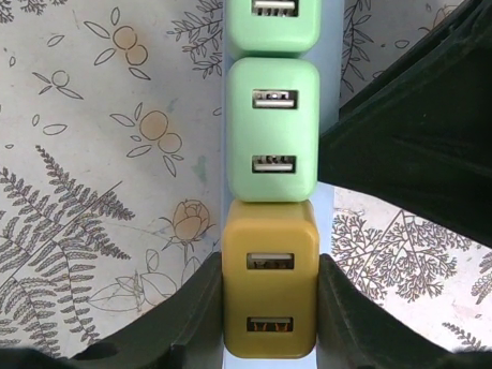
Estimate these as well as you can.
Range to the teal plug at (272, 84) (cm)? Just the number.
13
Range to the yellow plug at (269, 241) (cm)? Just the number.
12
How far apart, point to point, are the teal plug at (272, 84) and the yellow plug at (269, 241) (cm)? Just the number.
4
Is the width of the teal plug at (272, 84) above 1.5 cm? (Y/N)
Y.
